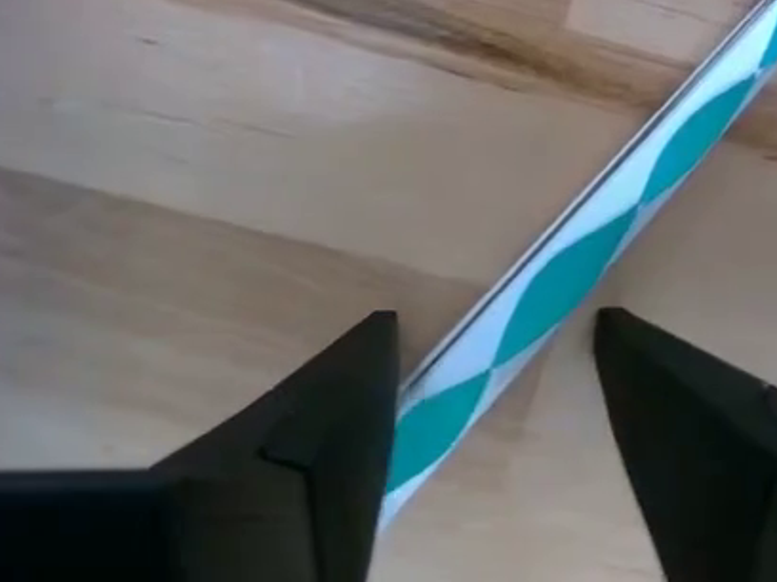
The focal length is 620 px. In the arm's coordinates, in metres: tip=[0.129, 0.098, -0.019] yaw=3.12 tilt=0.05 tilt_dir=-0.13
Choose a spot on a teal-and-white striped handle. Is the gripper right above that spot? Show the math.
Teal-and-white striped handle: pixel (610, 210)
Going straight down, the gripper lands at: (514, 344)
Error right in the picture ≈ 0.012 m
Error up in the picture ≈ 0.027 m
Picture right, in the arm's axes = (cos(yaw), sin(yaw)) = (cos(3.12), sin(3.12)) = (-1.000, 0.022)
Picture up, in the arm's axes = (-sin(yaw), cos(yaw)) = (-0.022, -1.000)
Move = error right × picture right + error up × picture up = 0.012 × (-1.000, 0.022) + 0.027 × (-0.022, -1.000) = (-0.013, -0.027) m
New position = tip + move = (0.129, 0.098) + (-0.013, -0.027) = (0.116, 0.071) m
Length of the move = √((-0.013)² + (-0.027)²) = 0.030 m
Lined up (within 0.02 m)? 0.030 ≥ 0.02, so no
